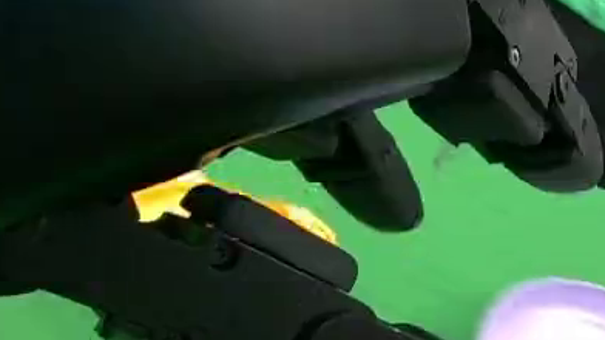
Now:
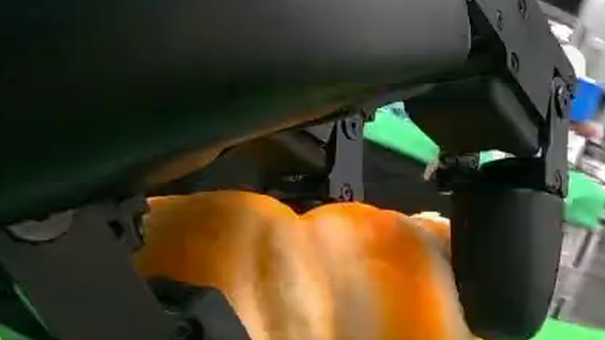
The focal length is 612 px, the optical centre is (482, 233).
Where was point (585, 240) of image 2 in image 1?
out of view
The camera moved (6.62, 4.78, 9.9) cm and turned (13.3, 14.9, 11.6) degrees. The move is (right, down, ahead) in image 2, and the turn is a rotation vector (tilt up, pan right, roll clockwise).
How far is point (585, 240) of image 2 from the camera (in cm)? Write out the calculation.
In image 1: out of view, so can't triangulate
Estimated depth: about 104.8 cm
